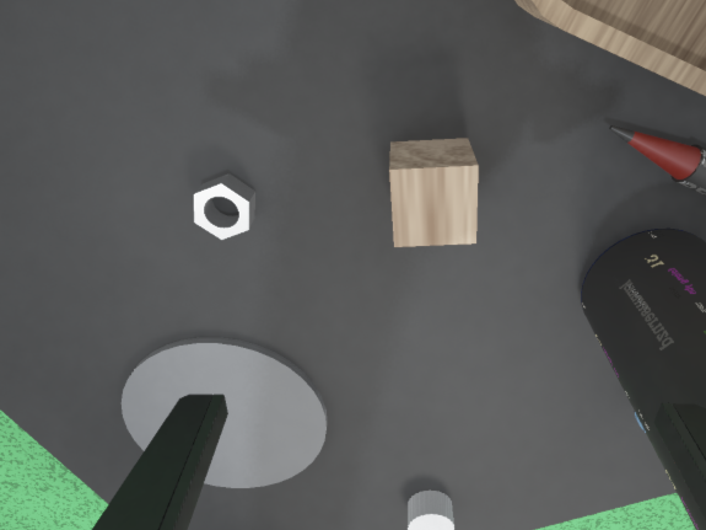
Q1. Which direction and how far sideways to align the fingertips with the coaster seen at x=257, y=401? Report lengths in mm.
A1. left by 72 mm

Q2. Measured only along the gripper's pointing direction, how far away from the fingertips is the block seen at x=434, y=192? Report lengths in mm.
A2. around 84 mm

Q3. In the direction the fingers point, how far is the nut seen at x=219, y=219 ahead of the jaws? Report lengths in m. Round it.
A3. around 0.11 m

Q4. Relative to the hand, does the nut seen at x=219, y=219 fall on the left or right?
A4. left

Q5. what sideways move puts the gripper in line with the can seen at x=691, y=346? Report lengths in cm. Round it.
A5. right by 7 cm

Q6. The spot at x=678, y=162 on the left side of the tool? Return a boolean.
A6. false

